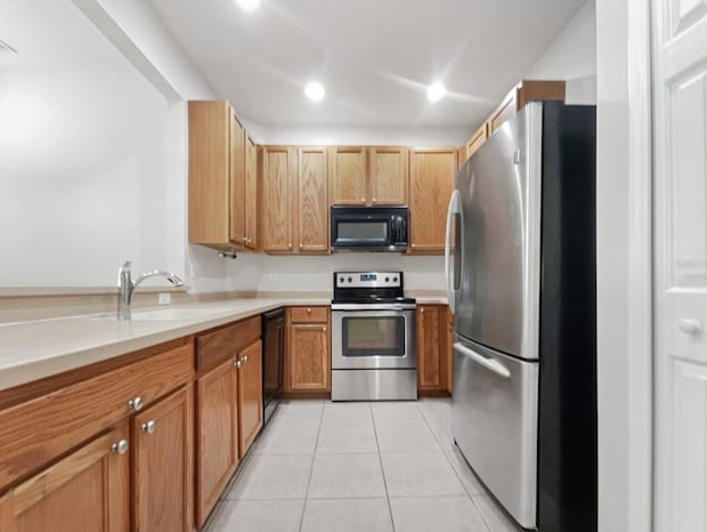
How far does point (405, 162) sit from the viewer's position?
3362 mm

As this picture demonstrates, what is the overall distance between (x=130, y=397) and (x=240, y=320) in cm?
95

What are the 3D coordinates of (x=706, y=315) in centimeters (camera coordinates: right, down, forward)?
(76, 11, 72)

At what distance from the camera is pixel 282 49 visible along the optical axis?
2.29 m

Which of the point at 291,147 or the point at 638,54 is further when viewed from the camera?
the point at 291,147

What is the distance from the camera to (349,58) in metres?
2.39

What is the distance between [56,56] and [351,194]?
2248mm

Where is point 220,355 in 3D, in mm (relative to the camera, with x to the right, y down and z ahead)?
(-592, 399, 1511)

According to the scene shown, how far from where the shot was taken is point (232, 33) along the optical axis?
2134 mm

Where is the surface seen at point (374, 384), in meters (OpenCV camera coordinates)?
(0.19, 1.04, 2.99)

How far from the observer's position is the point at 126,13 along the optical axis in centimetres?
170

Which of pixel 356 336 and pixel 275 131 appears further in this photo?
pixel 275 131

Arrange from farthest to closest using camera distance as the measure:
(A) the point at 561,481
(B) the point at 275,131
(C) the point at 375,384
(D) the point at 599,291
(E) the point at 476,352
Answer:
(B) the point at 275,131 → (C) the point at 375,384 → (E) the point at 476,352 → (A) the point at 561,481 → (D) the point at 599,291

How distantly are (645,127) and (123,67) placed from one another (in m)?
2.45

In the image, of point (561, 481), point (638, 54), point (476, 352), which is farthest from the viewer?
point (476, 352)

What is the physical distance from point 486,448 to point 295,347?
1.83 metres

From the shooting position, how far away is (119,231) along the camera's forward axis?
1937 millimetres

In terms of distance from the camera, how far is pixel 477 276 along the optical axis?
67.8 inches

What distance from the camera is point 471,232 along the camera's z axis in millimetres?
1802

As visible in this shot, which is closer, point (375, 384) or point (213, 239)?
point (213, 239)

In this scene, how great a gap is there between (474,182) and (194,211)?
6.09 feet

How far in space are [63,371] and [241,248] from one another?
2.28 m

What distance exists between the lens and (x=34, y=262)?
139 centimetres
